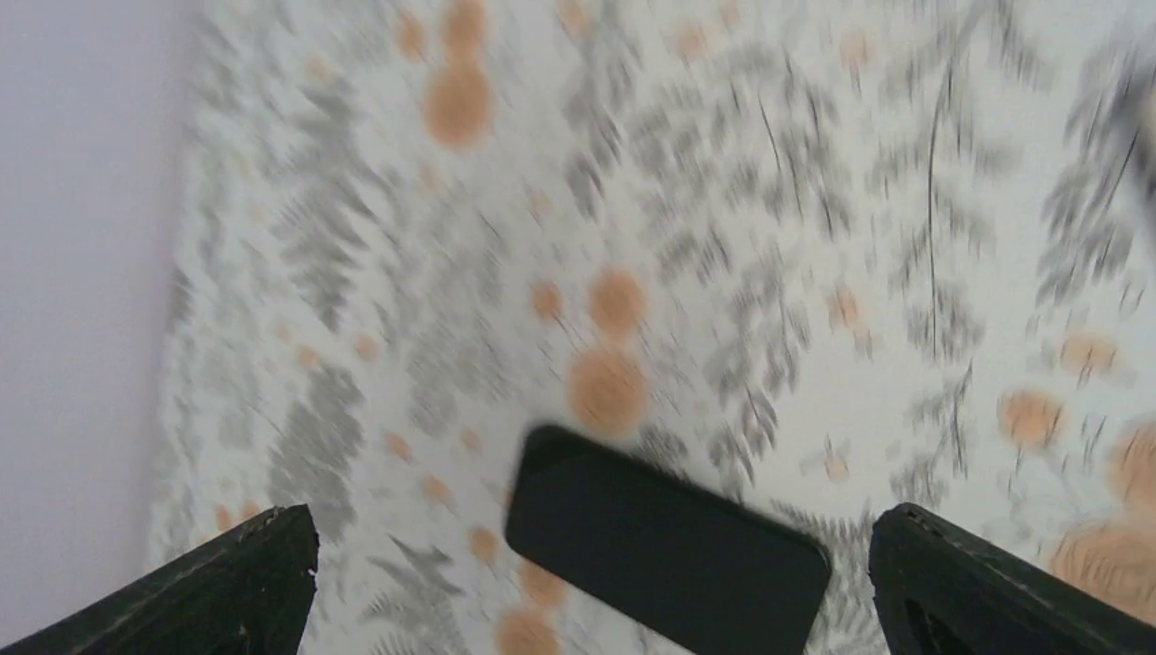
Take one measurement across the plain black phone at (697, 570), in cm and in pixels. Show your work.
Real size ≈ 14.5 cm
Opposite edges: (514, 490), (812, 621)
Apparent size = √((812 − 514)² + (621 − 490)²) = 326 px
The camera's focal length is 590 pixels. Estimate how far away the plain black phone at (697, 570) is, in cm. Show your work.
Distance = focal length × real size / apparent size = 590 × 14.5 / 326 = 26.2 cm
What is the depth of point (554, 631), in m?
0.300
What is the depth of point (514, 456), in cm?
30.7
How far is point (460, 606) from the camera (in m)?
0.330
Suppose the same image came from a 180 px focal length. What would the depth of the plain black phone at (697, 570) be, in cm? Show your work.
Distance = focal length × real size / apparent size = 180 × 14.5 / 326 = 8.0 cm
